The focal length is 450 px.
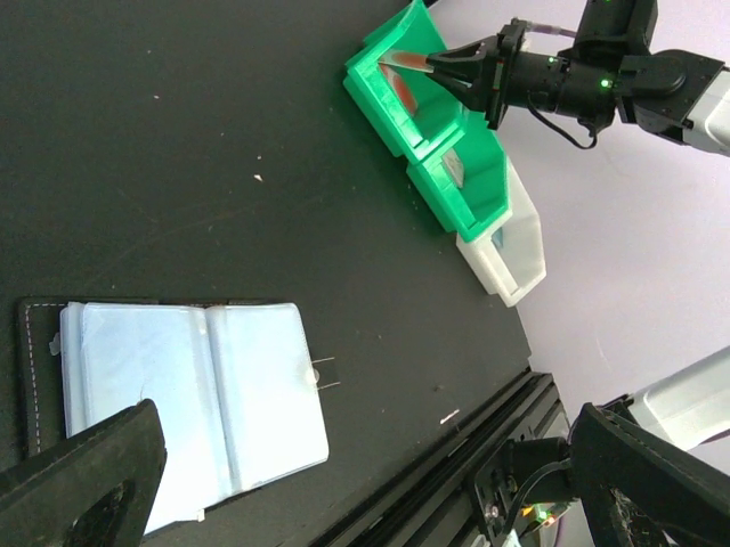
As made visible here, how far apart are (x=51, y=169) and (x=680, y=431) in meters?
0.488

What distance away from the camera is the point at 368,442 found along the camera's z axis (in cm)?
31.8

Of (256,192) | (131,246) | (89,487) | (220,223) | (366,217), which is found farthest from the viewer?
(366,217)

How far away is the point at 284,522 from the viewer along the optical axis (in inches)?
9.45

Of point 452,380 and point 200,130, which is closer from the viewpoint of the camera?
point 200,130

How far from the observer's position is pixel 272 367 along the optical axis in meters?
0.249

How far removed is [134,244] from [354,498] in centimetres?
20.6

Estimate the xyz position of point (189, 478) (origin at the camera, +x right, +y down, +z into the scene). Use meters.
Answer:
(-0.078, 0.089, 0.196)

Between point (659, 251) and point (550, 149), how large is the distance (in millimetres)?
229

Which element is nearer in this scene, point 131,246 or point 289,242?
point 131,246

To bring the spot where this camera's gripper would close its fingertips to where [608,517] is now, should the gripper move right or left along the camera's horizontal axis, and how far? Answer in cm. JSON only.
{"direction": "right", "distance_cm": 4.4}

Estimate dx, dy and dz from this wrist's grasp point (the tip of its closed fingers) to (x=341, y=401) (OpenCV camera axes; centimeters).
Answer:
(-1.7, 5.3, 21.2)

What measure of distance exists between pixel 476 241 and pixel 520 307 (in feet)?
0.924

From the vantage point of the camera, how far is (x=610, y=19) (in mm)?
427

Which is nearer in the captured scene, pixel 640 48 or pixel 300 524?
pixel 300 524

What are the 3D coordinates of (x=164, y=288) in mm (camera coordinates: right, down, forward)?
(-103, 6, 228)

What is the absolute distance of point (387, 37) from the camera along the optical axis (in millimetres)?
437

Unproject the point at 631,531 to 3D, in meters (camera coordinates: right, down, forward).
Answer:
(0.047, 0.045, 0.079)

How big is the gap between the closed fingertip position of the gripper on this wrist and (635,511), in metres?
0.051

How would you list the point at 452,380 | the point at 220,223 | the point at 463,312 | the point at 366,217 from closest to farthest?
the point at 220,223 < the point at 366,217 < the point at 452,380 < the point at 463,312

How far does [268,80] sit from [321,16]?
16.7 centimetres

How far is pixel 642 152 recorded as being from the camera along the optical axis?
2.175 ft

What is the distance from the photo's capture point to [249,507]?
226mm

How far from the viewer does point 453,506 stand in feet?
1.234

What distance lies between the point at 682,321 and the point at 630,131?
293mm

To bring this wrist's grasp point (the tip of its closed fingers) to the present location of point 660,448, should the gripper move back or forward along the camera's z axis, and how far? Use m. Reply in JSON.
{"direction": "back", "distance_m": 0.024}

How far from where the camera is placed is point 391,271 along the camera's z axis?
41.9 cm
